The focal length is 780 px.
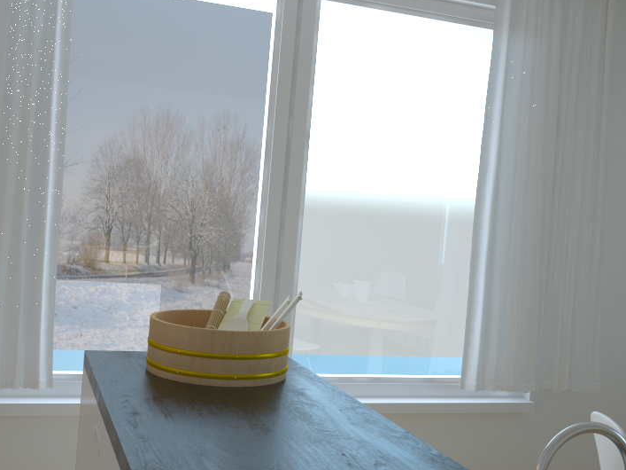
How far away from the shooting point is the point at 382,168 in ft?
12.3

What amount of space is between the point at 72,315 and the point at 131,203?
1.74 ft

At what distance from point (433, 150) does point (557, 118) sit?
0.65 m

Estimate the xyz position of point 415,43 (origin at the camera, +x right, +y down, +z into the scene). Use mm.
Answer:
(493, -918, 3773)

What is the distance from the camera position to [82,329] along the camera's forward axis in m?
3.30

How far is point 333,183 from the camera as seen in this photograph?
3661mm

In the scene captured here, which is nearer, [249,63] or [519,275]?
[249,63]

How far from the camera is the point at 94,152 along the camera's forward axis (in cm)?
327

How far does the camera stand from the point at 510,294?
3809mm

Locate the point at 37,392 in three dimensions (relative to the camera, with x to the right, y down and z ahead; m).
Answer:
(-1.14, 0.65, 3.21)

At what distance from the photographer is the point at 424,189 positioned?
3.83 m

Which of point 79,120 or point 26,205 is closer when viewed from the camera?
point 26,205

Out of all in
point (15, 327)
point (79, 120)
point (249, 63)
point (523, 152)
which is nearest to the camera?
point (15, 327)

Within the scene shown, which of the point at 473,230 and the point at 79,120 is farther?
the point at 473,230

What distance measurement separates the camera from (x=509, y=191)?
149 inches

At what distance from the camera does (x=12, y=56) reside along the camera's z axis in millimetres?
2976

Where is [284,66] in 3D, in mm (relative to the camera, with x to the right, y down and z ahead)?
(-128, -759, 3513)

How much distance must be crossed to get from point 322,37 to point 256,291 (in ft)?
3.95

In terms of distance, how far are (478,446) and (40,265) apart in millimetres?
2265

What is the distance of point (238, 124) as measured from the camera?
3487 millimetres

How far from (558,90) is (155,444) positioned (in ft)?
10.0

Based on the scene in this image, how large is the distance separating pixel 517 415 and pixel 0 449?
7.98ft

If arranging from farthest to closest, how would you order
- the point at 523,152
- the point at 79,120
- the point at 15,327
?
the point at 523,152 → the point at 79,120 → the point at 15,327
